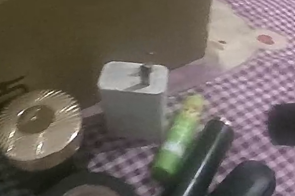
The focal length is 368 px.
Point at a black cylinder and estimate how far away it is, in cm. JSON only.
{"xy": [199, 164], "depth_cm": 23.6}
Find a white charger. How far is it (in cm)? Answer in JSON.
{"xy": [134, 97], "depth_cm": 23.8}
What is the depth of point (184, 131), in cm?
25.6
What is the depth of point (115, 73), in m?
0.245
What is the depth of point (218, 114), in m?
0.281
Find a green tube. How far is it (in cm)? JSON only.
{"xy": [178, 136], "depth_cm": 25.3}
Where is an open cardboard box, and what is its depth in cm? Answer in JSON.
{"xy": [20, 3], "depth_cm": 20.1}
